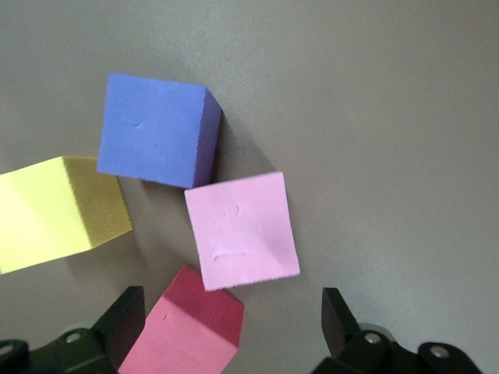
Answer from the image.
[request] Distance from the jaw tips to the pink block at x=242, y=230 along the approach axis?
A: 2 cm
B: 4 cm
[reply] A: 2 cm
[request] Distance from the jaw tips to the red block at x=185, y=329 along the approach axis?
A: 2 cm
B: 1 cm
[reply] A: 2 cm
[request] Distance from the jaw tips to the purple block at x=157, y=130 along the approach axis (cm)?
[reply] 2 cm
[request] Distance from the jaw tips to the yellow block at x=56, y=213 along the approach axis?
A: 1 cm
B: 2 cm
C: 5 cm
[reply] B: 2 cm
